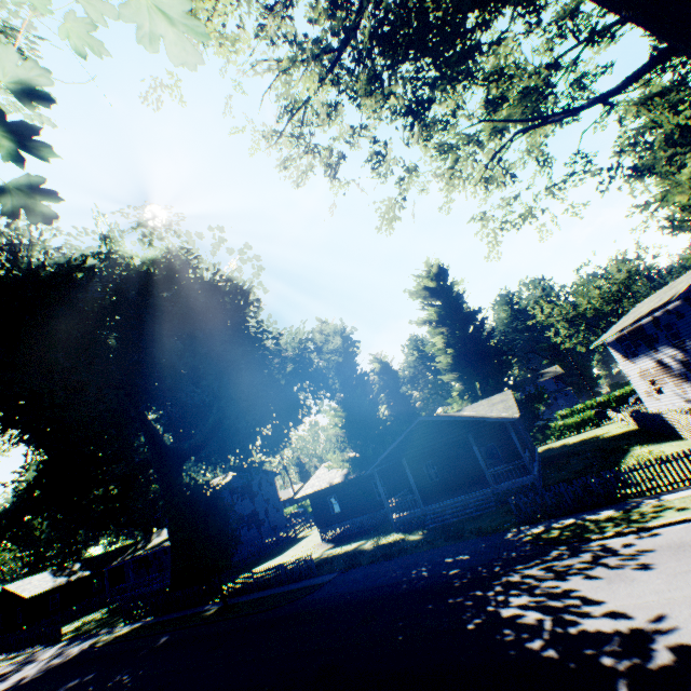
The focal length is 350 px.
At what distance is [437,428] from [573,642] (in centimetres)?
1654

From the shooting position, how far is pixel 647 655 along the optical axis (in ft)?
21.2

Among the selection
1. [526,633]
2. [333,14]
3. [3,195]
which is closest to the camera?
[3,195]

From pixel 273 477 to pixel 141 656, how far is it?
3161 cm

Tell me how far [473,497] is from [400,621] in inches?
505

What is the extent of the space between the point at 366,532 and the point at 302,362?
51.6 feet

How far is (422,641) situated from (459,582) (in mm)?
3485

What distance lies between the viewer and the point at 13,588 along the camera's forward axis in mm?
44281

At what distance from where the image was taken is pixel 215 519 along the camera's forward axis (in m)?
20.4

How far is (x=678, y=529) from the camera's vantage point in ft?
34.8

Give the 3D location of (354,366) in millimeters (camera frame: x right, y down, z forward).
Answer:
(953, 2186, 35875)

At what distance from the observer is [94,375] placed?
22406 mm

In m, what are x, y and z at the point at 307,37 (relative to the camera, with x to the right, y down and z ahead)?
(-0.72, -5.81, 6.51)

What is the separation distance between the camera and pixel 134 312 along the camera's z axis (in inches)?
965

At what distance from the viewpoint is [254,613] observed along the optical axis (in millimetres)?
18031

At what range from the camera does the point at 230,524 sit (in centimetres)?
2150

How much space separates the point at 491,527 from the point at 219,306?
2156 centimetres

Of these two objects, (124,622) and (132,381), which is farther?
(124,622)

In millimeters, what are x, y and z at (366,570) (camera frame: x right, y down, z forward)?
(1101, 11769, 18062)

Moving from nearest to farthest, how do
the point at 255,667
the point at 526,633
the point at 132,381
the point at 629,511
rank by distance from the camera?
1. the point at 526,633
2. the point at 255,667
3. the point at 629,511
4. the point at 132,381

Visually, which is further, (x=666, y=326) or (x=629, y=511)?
(x=666, y=326)

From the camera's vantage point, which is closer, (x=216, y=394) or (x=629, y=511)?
(x=629, y=511)

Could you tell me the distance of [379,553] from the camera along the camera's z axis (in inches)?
816
